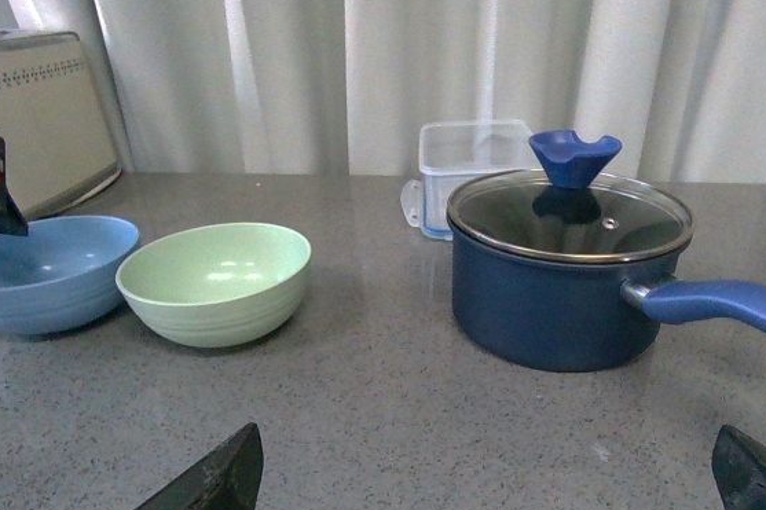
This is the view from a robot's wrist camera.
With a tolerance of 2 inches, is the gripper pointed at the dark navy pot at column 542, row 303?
no
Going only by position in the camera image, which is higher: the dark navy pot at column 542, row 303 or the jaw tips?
the dark navy pot at column 542, row 303
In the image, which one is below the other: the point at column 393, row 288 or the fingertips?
the fingertips
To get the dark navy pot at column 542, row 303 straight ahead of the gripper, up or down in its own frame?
down
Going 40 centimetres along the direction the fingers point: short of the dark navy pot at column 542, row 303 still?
no
